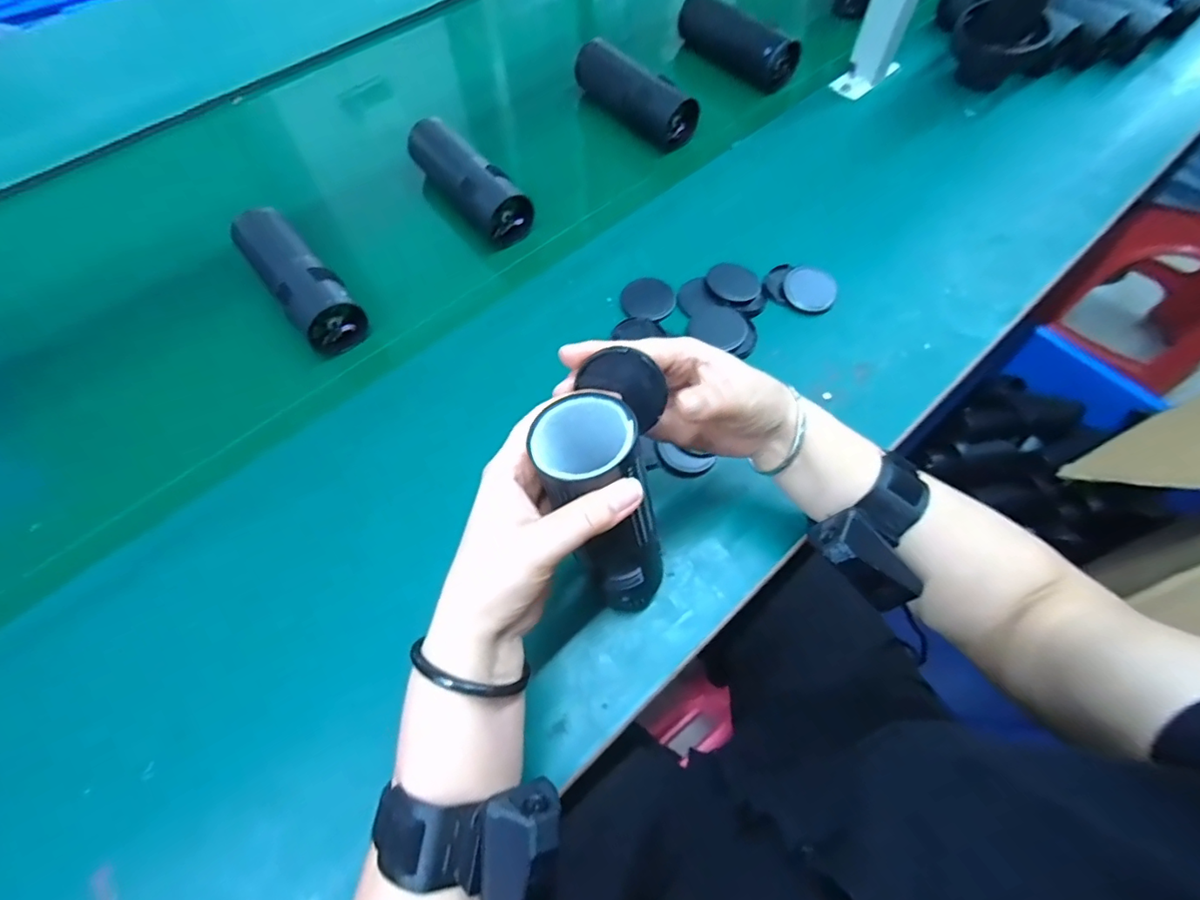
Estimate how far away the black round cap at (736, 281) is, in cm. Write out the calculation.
Edge pixels: (705, 284), (761, 284)
Actual size ≈ 5.3 cm
Size in the image = 761 − 705 = 56 px
Focal length ≈ 540 px
Distance from the camera = focal length × actual size ÷ size in the image = 540 × 5.3 ÷ 56 = 51.1 cm
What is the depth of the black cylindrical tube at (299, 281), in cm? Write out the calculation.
Edge pixels: (248, 210), (351, 347)
Actual size ≈ 16.4 cm
Size in the image = √((351 − 248)² + (347 − 210)²) = 171 px
Distance from the camera = focal length × actual size ÷ size in the image = 540 × 16.4 ÷ 171 = 51.8 cm
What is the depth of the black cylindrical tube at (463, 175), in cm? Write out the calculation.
Edge pixels: (413, 125), (525, 236)
Actual size ≈ 16.7 cm
Size in the image = √((525 − 413)² + (236 − 125)²) = 158 px
Distance from the camera = focal length × actual size ÷ size in the image = 540 × 16.7 ÷ 158 = 57.1 cm
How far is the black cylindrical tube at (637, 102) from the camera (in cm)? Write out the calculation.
Edge pixels: (577, 55), (693, 135)
Actual size ≈ 16.4 cm
Size in the image = √((693 − 577)² + (135 − 55)²) = 141 px
Distance from the camera = focal length × actual size ÷ size in the image = 540 × 16.4 ÷ 141 = 62.8 cm
